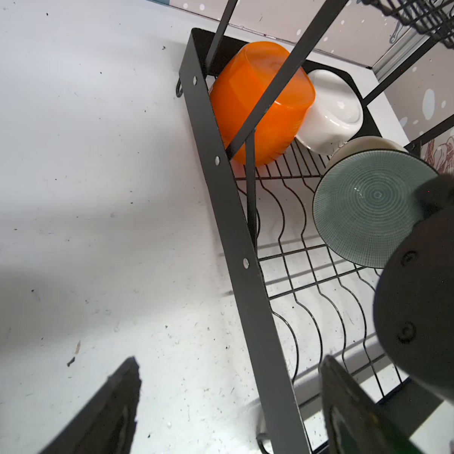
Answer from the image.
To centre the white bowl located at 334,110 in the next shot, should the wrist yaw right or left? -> right
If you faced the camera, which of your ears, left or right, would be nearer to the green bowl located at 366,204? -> left
